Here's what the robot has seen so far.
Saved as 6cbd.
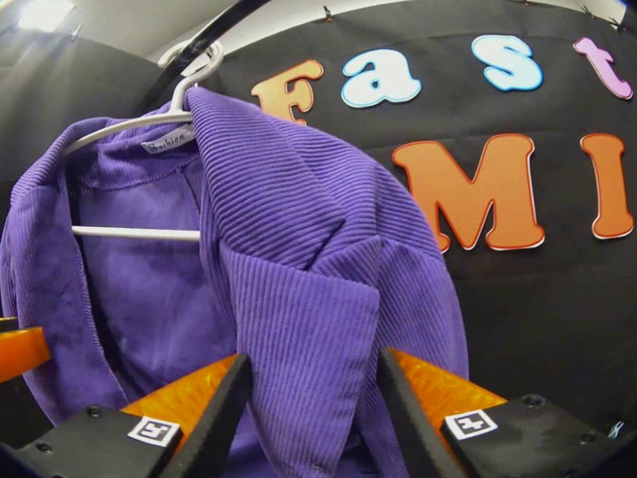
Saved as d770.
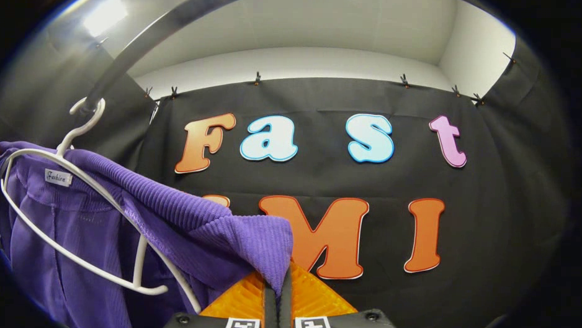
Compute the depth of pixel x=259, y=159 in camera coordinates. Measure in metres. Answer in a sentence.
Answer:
I'd estimate 0.76 m.
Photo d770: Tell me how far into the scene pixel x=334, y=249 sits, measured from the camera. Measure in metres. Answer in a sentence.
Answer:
It's 0.57 m away.
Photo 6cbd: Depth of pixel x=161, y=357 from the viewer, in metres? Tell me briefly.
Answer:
Looks like 0.19 m.
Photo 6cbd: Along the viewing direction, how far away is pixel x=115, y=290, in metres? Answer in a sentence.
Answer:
It's about 0.19 m away.
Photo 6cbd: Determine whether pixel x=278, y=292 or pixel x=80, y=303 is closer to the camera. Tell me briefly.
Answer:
pixel x=278, y=292
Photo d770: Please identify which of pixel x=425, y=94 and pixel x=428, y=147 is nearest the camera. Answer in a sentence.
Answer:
Pixel x=428, y=147 is nearer.
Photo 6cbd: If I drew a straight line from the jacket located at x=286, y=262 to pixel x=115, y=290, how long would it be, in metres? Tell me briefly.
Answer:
0.17 m or so.
